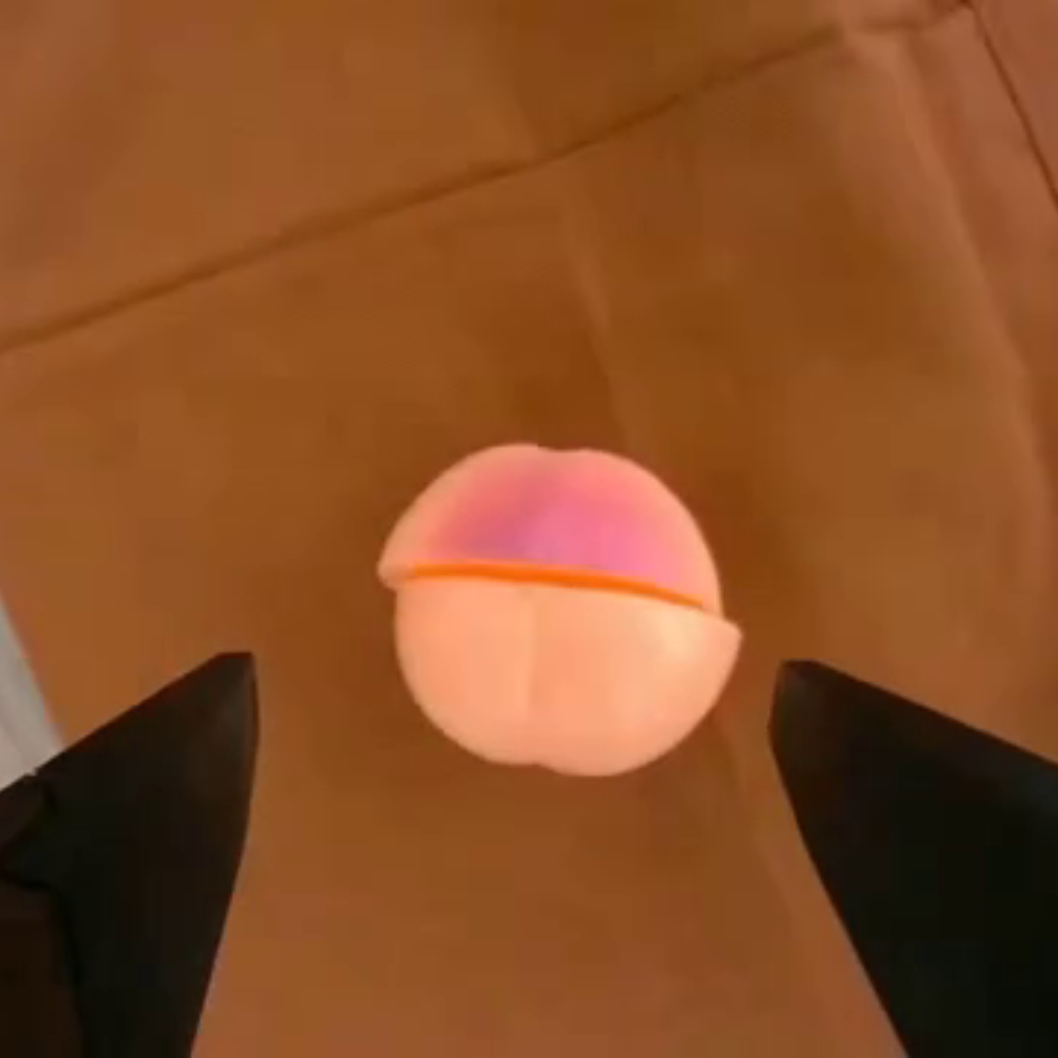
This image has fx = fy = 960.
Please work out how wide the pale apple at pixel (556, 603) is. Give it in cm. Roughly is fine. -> 5 cm
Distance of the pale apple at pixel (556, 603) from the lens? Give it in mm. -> 134 mm
